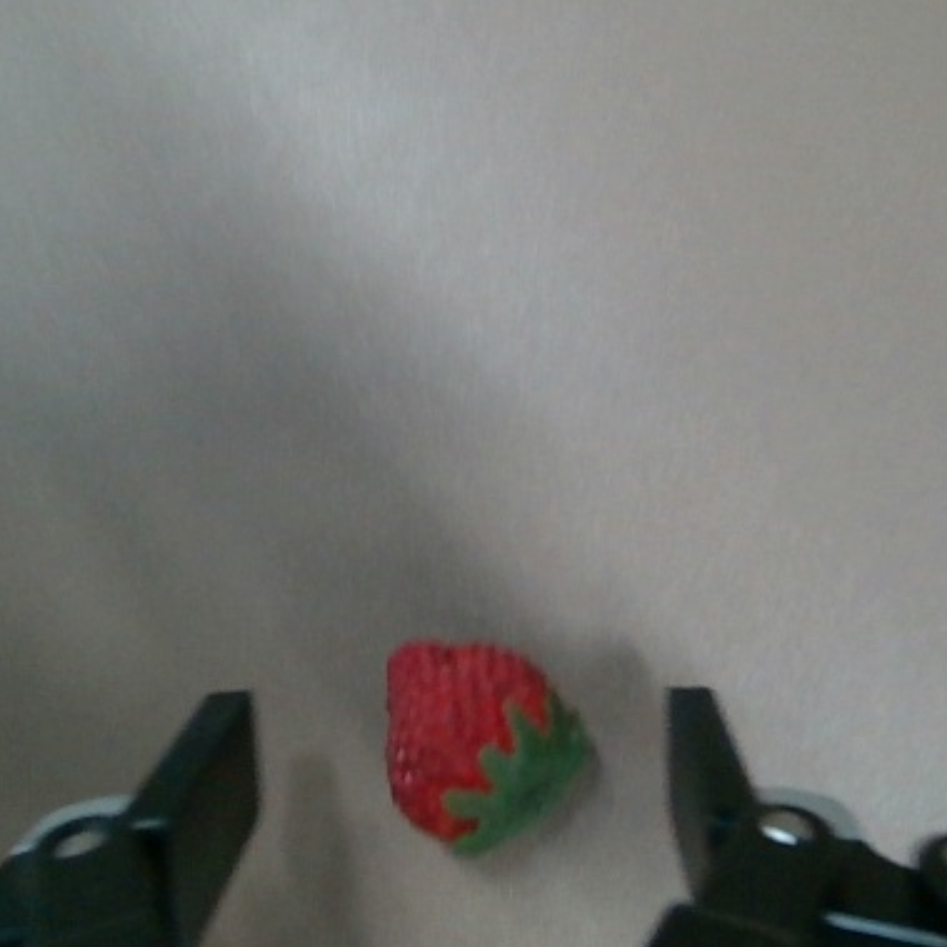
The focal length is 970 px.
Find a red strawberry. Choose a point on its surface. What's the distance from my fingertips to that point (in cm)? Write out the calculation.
Where the fingertips would meet: pixel (462, 733), depth ≈ 16.4 cm
Red strawberry: pixel (483, 740), depth ≈ 15.0 cm
Ahead = object depth − fingertip depth = 15.0 − 16.4 = -1.4 cm
Right of the fingertips ≈ 0.4 cm
Down from the fingertips ≈ -0.4 cm
Distance = √(ahead² + right² + down²) = √((-1.4)² + 0.4² + (-0.4)²) = 1.5 cm
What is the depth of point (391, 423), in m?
0.187
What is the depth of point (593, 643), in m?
0.174
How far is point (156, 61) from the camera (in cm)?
21.0
